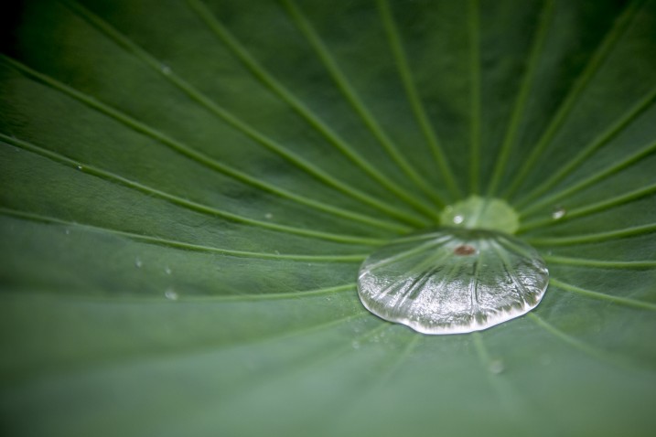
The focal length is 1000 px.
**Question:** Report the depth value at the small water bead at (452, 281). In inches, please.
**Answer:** 9.3

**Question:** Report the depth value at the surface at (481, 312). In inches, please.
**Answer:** 8.8

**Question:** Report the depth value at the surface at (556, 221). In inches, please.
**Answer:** 10.1

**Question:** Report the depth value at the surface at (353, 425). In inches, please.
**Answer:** 7.6

